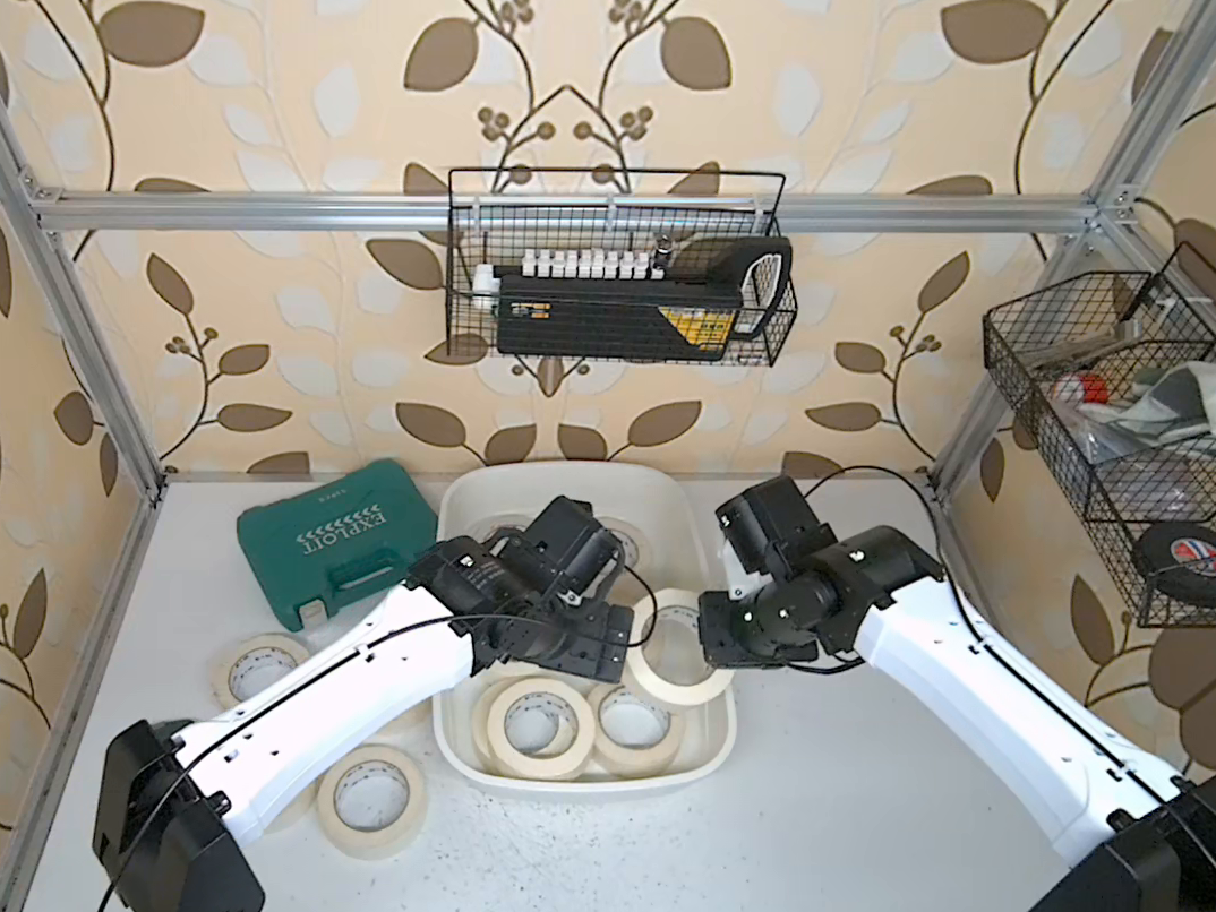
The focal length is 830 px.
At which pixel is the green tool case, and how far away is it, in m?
(316, 549), 1.085 m
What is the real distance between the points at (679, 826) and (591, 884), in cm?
11.7
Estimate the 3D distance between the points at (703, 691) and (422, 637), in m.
0.374
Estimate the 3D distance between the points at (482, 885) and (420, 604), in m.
0.455
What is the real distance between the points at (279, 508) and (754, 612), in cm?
68.4
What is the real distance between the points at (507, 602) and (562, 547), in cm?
7.9
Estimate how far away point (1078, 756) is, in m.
0.460
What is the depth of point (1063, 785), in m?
0.454
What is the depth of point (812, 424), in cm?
120.2
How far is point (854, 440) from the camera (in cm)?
121.4
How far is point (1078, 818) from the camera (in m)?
0.450
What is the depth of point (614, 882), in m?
0.866
